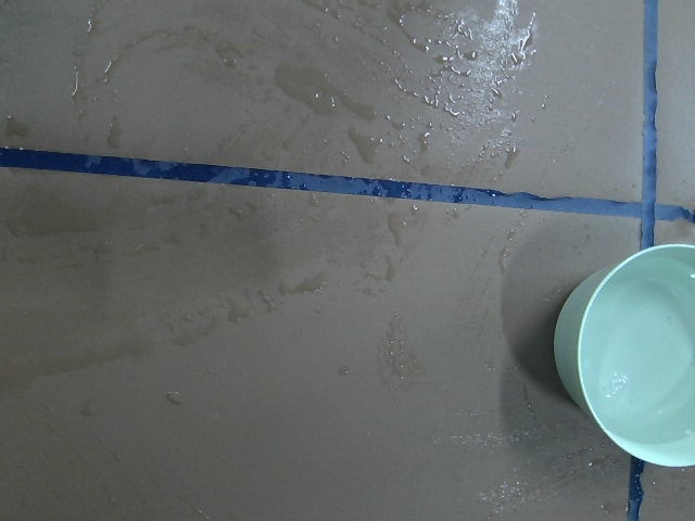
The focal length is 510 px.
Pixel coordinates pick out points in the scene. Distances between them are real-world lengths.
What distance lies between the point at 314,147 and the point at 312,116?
18 mm

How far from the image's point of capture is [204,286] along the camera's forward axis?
0.920ft

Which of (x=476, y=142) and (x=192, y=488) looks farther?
(x=476, y=142)

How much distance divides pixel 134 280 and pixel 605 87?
30.7 cm

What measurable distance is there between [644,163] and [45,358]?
371 millimetres

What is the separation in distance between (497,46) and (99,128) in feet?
0.778

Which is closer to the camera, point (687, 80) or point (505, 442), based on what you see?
point (505, 442)

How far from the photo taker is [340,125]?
0.964 ft

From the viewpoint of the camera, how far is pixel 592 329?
305 millimetres

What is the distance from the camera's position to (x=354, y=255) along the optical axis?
29.3 centimetres

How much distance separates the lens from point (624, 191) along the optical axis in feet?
1.042

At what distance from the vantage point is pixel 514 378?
30.4 cm

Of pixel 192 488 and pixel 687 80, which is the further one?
pixel 687 80

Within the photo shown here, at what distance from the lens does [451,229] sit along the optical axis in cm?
30.1

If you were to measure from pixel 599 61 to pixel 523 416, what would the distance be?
0.744 ft

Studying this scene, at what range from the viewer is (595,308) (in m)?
0.305

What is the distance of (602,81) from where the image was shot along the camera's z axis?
0.318 meters

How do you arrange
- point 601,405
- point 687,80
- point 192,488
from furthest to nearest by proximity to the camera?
point 687,80, point 601,405, point 192,488

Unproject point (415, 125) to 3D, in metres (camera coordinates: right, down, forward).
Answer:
(0.040, -0.082, 0.300)

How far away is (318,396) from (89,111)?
0.202 meters

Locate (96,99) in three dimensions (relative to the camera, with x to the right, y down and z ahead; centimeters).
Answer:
(-13.7, -9.0, 27.5)

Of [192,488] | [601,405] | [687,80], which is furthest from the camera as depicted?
[687,80]

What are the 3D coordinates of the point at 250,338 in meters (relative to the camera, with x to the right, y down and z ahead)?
(-0.055, 0.042, 0.283)
